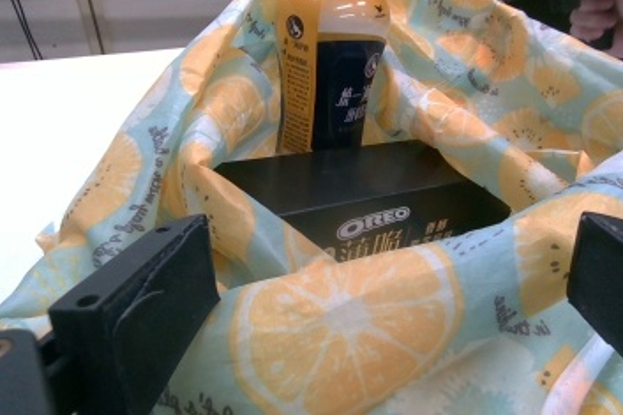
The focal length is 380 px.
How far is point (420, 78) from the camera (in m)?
0.224
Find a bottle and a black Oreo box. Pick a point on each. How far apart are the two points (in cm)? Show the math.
Bottle: at (330, 22), depth ≈ 17.5 cm
Black Oreo box: at (373, 198), depth ≈ 18.0 cm
Gap across the image ≈ 8.3 cm
Depth gap = 18.0 − 17.5 = 0.5 cm
Straight-line distance = √(gap across the image² + depth gap²) = √(8.3² + 0.5²) = 8.3 cm
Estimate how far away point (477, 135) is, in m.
0.181
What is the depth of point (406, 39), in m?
0.220
